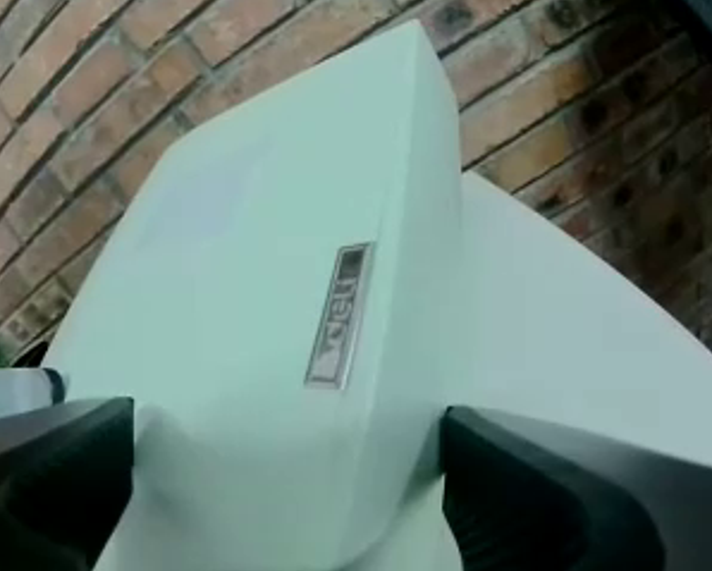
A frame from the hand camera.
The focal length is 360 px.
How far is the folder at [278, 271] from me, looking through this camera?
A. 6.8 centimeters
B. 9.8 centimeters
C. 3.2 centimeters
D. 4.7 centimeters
B.
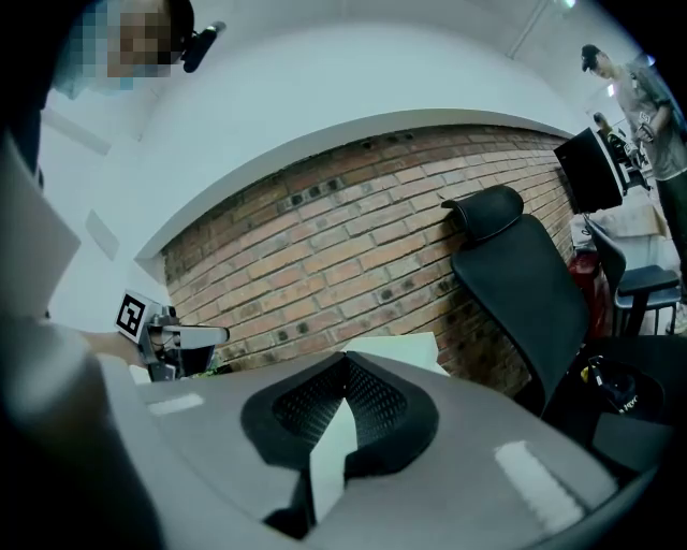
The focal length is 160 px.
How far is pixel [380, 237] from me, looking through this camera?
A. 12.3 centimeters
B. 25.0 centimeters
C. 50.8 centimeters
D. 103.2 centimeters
C.
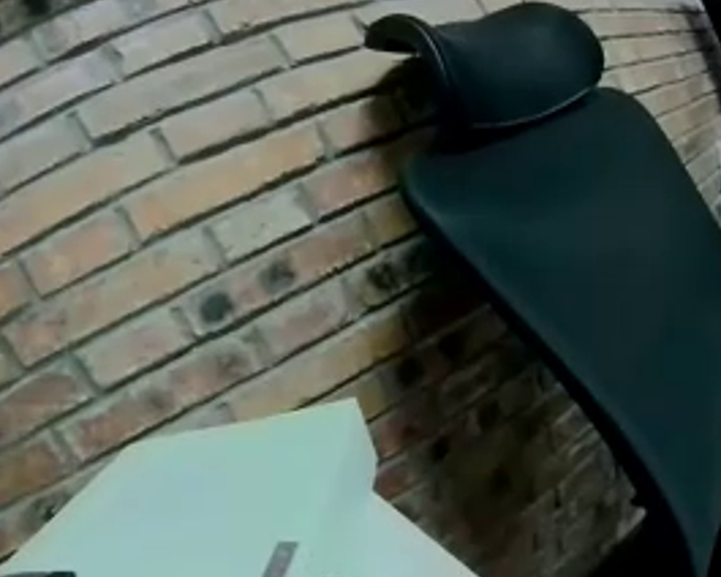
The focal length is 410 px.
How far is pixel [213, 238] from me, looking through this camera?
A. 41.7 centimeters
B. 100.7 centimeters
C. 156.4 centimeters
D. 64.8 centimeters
A.
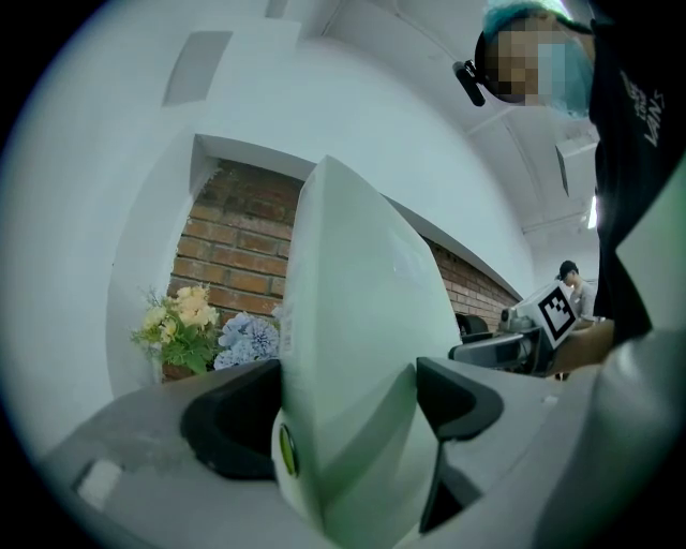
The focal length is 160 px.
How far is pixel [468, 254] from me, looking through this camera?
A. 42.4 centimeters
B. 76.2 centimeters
B.
